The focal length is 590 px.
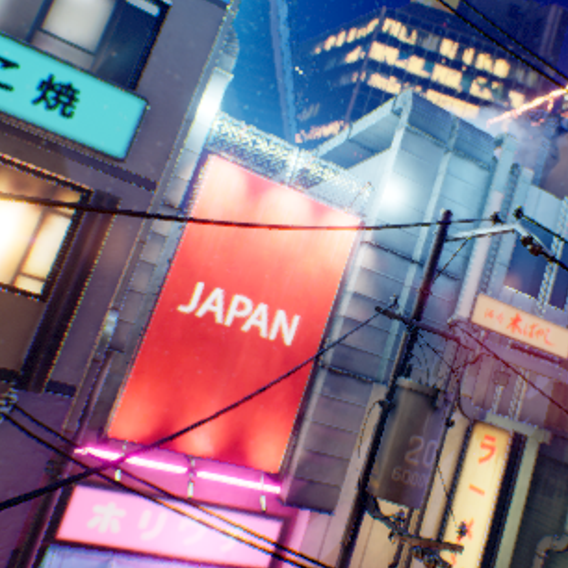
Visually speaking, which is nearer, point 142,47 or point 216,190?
point 142,47

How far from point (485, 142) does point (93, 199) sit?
811cm

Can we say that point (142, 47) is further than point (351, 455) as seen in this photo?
No

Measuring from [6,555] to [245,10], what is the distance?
32454 millimetres

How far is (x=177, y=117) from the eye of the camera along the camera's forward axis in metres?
9.06

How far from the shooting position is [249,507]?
38.3ft

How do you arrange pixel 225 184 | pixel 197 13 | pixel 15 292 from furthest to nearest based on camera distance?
pixel 225 184
pixel 197 13
pixel 15 292

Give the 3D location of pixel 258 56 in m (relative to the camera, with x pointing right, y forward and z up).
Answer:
(-1.28, 38.79, 14.62)

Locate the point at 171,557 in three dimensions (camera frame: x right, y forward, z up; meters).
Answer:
(-1.87, 11.28, -4.88)

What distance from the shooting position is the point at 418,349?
11.6 meters

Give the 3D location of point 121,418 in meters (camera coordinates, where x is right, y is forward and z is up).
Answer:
(-2.50, 10.34, -2.17)

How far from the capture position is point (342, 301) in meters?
11.5

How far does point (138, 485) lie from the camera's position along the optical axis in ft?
36.6

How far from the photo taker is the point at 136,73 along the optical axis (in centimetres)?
958

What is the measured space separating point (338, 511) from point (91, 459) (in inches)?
178

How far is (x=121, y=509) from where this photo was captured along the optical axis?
10952mm

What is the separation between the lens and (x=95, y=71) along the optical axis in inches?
370

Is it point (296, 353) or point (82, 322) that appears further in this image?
point (296, 353)

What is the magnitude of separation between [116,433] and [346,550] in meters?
4.15

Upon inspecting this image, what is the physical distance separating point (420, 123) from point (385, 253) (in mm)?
2789

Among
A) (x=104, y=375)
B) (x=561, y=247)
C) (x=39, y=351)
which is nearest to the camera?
(x=39, y=351)

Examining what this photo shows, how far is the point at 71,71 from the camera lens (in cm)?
863

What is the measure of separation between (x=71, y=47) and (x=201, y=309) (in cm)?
443
